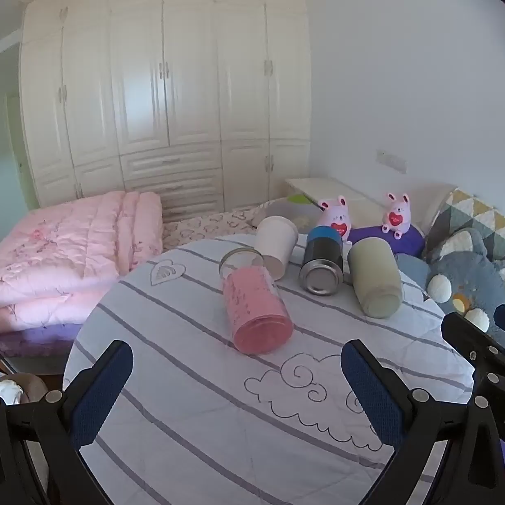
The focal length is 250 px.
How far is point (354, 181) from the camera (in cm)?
152.4
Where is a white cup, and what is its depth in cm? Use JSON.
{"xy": [276, 241], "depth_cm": 38.5}
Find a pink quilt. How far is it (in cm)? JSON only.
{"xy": [48, 274], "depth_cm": 68.6}
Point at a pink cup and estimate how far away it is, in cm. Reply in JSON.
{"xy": [262, 325], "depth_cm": 25.5}
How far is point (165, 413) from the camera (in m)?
0.216
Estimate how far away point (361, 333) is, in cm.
29.2
